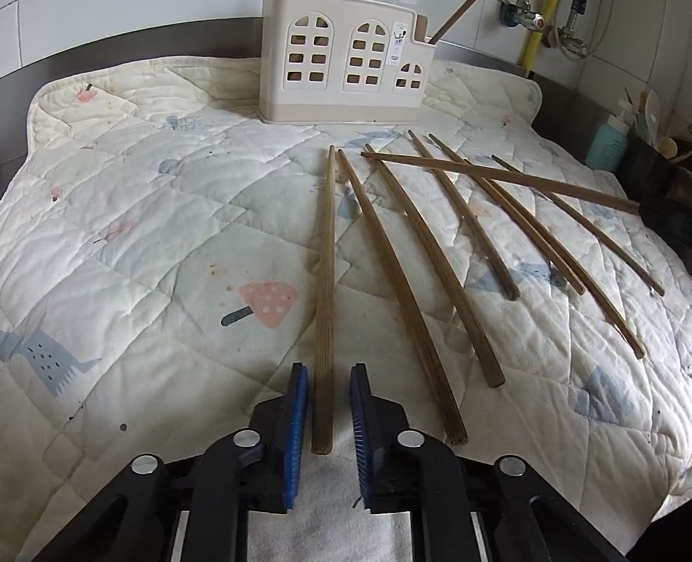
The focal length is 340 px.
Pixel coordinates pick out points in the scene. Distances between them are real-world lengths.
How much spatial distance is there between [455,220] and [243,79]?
28.9 centimetres

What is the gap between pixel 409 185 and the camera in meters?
0.251

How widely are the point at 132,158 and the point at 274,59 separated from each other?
16.1 centimetres

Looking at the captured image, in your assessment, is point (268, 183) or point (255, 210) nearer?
point (255, 210)

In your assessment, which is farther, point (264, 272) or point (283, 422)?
point (264, 272)

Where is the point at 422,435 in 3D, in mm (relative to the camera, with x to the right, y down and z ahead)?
(20, 39, 77)

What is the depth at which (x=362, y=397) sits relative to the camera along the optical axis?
0.098 metres

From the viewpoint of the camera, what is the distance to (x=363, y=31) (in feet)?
0.873

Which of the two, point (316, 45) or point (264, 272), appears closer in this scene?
point (264, 272)

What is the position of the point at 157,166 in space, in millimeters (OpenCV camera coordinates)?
(-150, -94, 228)

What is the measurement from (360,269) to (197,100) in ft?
1.028

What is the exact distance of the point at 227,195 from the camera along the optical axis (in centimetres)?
20.7

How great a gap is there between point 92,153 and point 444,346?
34.3 centimetres

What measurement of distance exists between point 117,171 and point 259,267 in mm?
176

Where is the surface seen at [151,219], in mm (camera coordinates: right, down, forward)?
(-119, -39, 180)

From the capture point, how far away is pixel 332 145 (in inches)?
11.34

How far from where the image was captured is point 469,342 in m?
0.150

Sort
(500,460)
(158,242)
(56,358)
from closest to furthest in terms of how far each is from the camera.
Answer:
(500,460) < (56,358) < (158,242)

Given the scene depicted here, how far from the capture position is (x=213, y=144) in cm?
26.3

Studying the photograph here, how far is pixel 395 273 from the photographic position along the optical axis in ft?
0.567

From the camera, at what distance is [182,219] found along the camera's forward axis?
0.184 m

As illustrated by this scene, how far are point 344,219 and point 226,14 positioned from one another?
0.331 metres

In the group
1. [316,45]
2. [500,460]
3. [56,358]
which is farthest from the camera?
[316,45]
